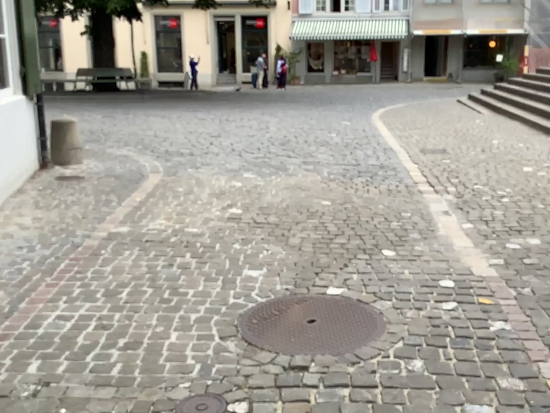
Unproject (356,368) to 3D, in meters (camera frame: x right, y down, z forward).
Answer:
(0.34, 0.67, 2.76)

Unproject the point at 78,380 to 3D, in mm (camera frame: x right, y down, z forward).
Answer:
(-774, 689, 2676)

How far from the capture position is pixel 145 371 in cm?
274

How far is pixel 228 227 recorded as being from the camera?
4.62m

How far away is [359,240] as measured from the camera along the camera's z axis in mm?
4370

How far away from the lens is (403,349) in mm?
2901

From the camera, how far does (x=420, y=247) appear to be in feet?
13.8

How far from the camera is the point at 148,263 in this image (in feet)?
12.9

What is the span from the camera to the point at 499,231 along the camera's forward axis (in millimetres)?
4499

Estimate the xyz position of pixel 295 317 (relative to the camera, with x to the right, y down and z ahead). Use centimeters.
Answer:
(10, 53, 322)

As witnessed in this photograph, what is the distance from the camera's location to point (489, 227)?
4574mm

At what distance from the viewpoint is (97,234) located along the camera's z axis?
4452 millimetres
